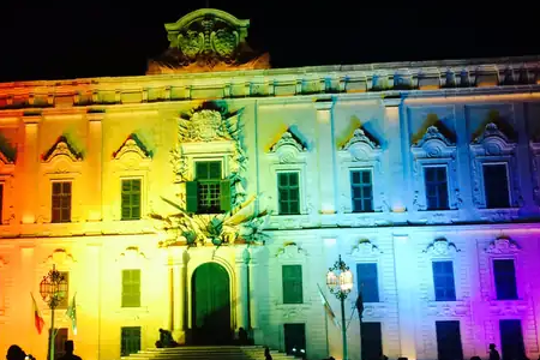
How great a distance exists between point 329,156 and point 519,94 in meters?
9.32

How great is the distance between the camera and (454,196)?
125 ft

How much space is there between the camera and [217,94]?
39167 mm

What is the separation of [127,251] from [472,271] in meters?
15.6

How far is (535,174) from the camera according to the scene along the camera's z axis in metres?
38.3

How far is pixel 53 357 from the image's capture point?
35429 millimetres

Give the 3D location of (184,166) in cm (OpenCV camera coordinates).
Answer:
(-401, -64, 3808)

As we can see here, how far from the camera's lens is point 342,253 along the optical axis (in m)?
37.5

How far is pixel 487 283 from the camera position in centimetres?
3725

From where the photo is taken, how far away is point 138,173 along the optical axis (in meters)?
38.5

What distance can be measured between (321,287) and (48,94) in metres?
16.1

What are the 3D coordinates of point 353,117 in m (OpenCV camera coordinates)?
(3.94, -2.98, 39.00)

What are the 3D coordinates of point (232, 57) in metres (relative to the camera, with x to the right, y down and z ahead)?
(-1.83, -5.95, 39.49)

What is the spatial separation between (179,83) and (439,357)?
56.8 feet

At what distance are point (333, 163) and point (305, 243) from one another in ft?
12.9

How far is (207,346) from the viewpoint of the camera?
34.9 metres

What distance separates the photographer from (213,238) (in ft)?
120

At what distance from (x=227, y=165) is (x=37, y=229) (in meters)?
9.49
